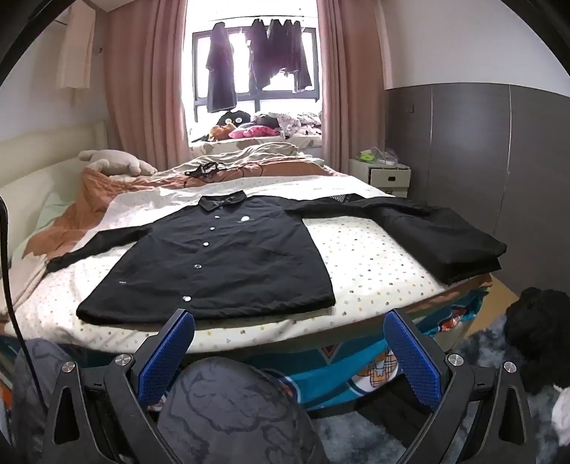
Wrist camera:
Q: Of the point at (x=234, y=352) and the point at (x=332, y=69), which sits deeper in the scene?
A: The point at (x=332, y=69), by depth.
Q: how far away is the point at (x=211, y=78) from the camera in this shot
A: It's 5.8 feet away.
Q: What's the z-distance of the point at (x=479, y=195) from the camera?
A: Depth: 3.3 feet.
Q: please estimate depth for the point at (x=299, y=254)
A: I'd estimate 1.6 feet.
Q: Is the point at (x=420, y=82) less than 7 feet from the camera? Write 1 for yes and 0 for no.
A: 1
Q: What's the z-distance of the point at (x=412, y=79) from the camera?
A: The camera is 4.5 feet from the point at (x=412, y=79).
